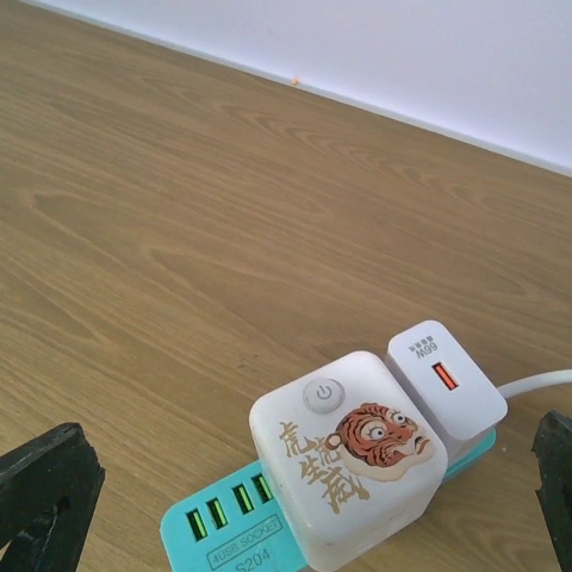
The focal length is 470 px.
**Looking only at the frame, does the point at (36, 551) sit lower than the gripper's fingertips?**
Yes.

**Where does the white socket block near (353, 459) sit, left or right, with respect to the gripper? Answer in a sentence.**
For alignment with the white socket block near (353, 459), the direction of travel is right.

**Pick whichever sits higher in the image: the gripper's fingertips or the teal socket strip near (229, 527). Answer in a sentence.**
The gripper's fingertips are higher in the image.

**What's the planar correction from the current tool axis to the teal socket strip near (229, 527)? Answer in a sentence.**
The alignment correction needed for the teal socket strip near (229, 527) in the end effector's frame is 1.4 in left and 4.2 in down.

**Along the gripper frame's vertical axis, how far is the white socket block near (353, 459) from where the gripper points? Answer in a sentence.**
In gripper coordinates, the vertical correction needed to align with the white socket block near (353, 459) is 1.9 in down.

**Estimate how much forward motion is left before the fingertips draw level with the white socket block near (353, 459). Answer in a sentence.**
The approach depth from the fingertips to the white socket block near (353, 459) is about 1.7 in.

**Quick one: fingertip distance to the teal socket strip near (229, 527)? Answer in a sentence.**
The gap between the jaw tips and the teal socket strip near (229, 527) is about 5.0 in.

